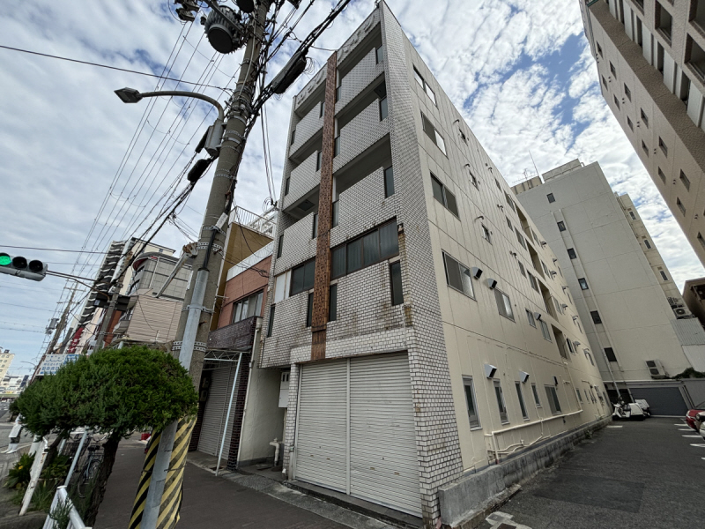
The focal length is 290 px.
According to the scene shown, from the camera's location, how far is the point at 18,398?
144 inches

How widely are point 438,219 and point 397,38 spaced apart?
347 inches

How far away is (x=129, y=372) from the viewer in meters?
3.55

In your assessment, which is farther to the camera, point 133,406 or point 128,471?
point 128,471

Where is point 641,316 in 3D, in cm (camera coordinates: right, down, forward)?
(3182, 578, 3198)

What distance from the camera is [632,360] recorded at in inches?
1236

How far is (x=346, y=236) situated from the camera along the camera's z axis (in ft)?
32.2

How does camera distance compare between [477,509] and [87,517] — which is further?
[477,509]

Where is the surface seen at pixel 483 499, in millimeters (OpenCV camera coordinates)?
(3022, 5424, 6699)

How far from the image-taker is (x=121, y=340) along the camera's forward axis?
52.4ft

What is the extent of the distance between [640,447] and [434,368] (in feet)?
43.6

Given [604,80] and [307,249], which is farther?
[604,80]

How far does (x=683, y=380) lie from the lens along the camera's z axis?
2731cm

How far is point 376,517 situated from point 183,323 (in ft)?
19.3

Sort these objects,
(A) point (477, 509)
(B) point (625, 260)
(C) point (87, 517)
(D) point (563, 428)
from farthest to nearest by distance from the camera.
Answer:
(B) point (625, 260) → (D) point (563, 428) → (A) point (477, 509) → (C) point (87, 517)

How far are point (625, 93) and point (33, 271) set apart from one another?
3226 cm

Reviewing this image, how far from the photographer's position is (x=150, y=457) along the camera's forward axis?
4145 millimetres

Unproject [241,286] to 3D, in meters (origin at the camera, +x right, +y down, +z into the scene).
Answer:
(-5.98, 1.21, 15.57)

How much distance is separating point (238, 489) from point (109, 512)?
2956mm

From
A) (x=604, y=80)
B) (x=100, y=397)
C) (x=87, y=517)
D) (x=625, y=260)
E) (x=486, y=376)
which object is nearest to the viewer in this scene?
(x=100, y=397)

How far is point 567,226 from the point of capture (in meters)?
39.2

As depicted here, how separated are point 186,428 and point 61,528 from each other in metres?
2.03

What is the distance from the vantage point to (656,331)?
30.9m
